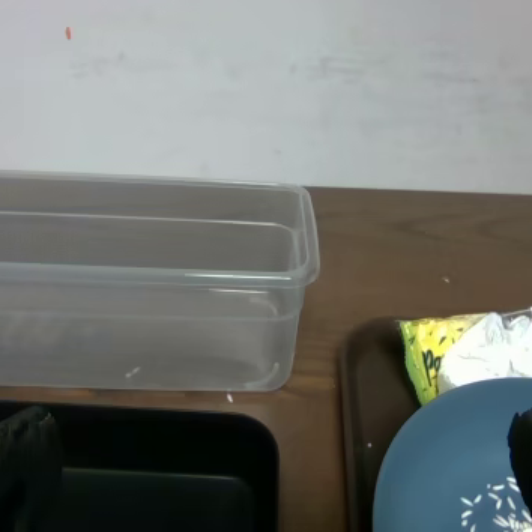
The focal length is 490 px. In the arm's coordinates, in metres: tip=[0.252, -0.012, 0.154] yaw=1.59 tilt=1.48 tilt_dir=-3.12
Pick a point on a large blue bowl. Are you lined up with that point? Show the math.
Large blue bowl: at (447, 465)
Spot straight below the gripper: below the picture
Offset right in the picture ≈ 0.096 m
Offset up in the picture ≈ 0.101 m
Picture right, in the arm's axes = (cos(yaw), sin(yaw)) = (cos(1.59), sin(1.59)) = (-0.019, 1.000)
Picture up, in the arm's axes = (-sin(yaw), cos(yaw)) = (-1.000, -0.019)
Move = offset right * picture right + offset up * picture up = 0.096 * (-0.019, 1.000) + 0.101 * (-1.000, -0.019) = (-0.103, 0.094) m
Goal = tip + move = (0.252, -0.012) + (-0.103, 0.094) = (0.149, 0.082) m
Distance to move = sqrt((-0.103)^2 + 0.094^2) = 0.139 m
Lined up (within 0.02 m)? 0.139 >= 0.02, so no
